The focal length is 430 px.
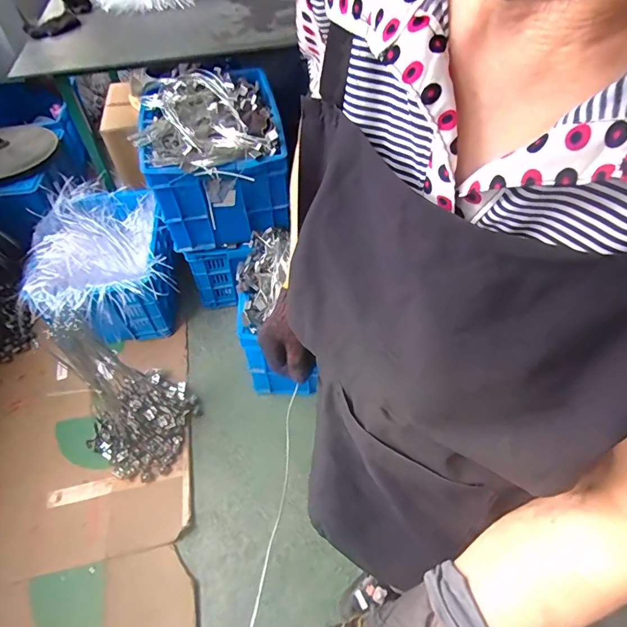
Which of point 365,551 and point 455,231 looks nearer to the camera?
point 455,231

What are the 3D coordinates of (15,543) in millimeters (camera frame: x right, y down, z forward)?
(-831, 640, 1206)

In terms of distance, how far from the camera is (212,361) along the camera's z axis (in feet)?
5.174

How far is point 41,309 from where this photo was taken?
53.65 inches

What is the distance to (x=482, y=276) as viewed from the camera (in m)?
0.196

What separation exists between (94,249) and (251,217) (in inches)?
22.20

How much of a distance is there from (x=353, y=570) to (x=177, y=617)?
46.1 centimetres

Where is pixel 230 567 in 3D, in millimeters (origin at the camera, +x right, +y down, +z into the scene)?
(-221, 675, 1152)

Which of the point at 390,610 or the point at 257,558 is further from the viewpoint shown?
the point at 257,558

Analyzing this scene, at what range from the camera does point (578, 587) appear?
0.300 meters

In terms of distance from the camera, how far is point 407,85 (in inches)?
7.31

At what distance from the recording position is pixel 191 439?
138.3 centimetres

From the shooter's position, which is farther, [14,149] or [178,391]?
[14,149]

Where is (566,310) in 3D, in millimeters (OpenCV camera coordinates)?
(112, -1, 192)

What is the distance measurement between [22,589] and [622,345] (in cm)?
149.8

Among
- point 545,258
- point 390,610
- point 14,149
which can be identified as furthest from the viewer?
point 14,149

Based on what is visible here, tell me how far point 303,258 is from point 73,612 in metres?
1.281

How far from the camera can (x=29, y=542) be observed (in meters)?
1.208

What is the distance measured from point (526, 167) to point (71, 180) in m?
1.803

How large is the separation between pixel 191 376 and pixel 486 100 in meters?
1.473

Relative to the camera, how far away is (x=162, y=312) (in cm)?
155.1

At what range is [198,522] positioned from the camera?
1.226 meters

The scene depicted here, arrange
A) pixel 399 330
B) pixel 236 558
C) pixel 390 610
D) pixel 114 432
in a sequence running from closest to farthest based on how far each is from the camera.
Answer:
pixel 399 330 < pixel 390 610 < pixel 236 558 < pixel 114 432
